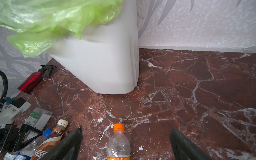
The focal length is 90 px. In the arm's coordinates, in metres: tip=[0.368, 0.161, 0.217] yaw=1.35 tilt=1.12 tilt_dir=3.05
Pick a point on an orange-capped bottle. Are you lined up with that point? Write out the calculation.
Orange-capped bottle: pixel (118, 145)
Going straight down, the gripper lands at: (141, 144)
Gap right in the image ≈ -0.051 m
Gap up in the image ≈ -0.004 m
Image right, in the arm's axes = (cos(yaw), sin(yaw)) = (cos(1.35), sin(1.35)) = (0.219, 0.976)
Image up, in the arm's axes = (-sin(yaw), cos(yaw)) = (-0.976, 0.219)
Move = gap right × image right + gap up × image up = -0.051 × (0.219, 0.976) + (-0.004) × (-0.976, 0.219) = (-0.007, -0.051) m
Target = tip + move = (0.368, 0.161) + (-0.007, -0.051) = (0.361, 0.110) m
Length of the move = √((-0.007)² + (-0.051)²) = 0.051 m
Lined up (within 0.02 m)? 0.051 ≥ 0.02, so no
